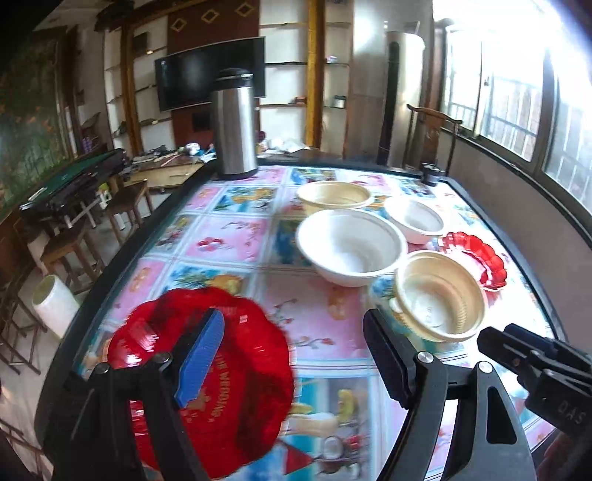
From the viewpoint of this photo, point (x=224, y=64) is 158 cm away.
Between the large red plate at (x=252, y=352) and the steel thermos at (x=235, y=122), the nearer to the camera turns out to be the large red plate.
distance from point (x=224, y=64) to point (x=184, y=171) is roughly 117 cm
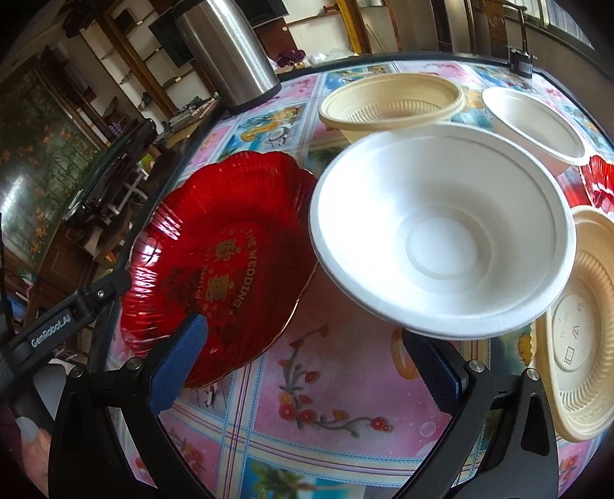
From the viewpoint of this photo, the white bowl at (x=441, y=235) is 14 cm away.
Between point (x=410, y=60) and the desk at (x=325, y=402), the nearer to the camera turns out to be the desk at (x=325, y=402).
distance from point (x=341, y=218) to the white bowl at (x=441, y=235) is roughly 7 cm
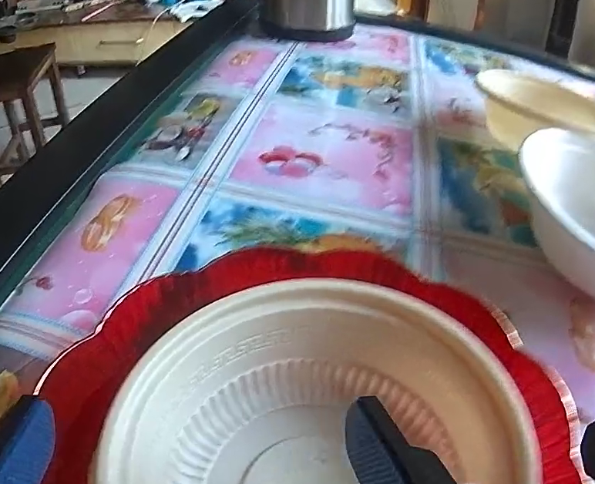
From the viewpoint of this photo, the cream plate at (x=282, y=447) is 18 cm away.
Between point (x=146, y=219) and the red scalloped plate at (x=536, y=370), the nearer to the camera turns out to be the red scalloped plate at (x=536, y=370).
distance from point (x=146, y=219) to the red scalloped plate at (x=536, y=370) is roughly 22 cm
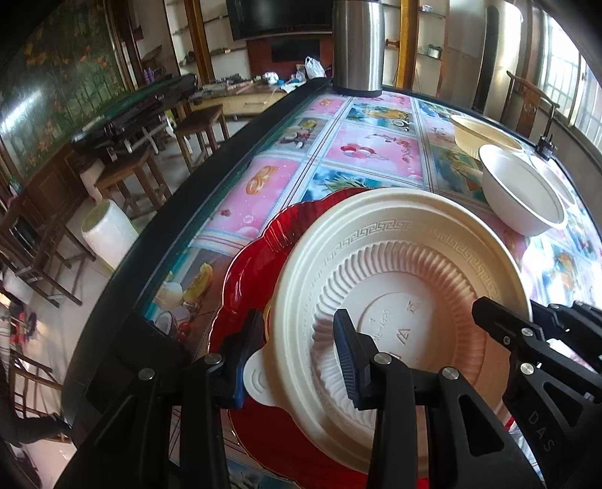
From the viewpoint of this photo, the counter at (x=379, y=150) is 28 cm away.
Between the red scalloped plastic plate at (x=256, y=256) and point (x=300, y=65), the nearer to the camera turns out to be the red scalloped plastic plate at (x=256, y=256).
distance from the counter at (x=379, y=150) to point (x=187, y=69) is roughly 298 cm
